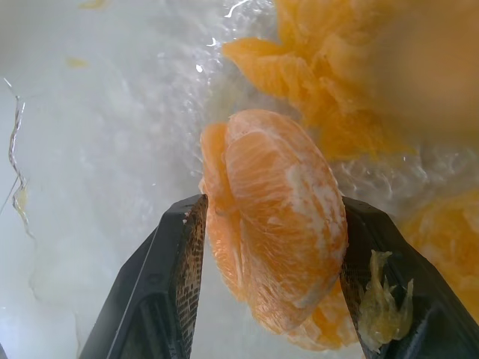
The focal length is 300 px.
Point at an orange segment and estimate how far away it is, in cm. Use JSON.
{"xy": [277, 229], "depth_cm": 7.6}
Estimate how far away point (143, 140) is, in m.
0.157
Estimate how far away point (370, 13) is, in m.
0.087
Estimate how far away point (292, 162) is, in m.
0.075
